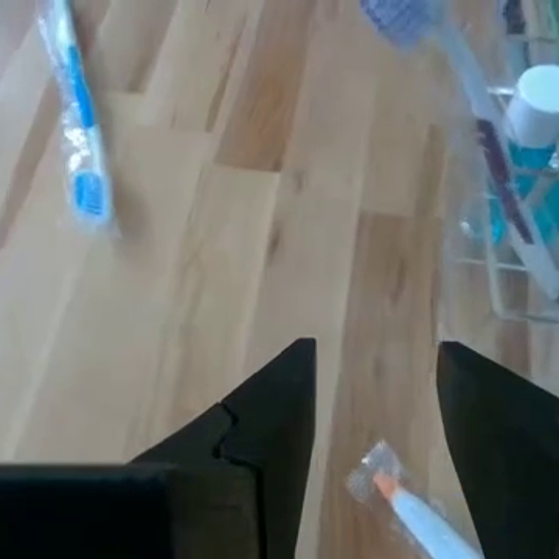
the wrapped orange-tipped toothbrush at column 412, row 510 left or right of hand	right
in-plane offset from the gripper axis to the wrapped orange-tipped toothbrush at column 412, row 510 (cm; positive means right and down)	(2, 10)
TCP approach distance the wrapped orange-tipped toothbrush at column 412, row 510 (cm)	7
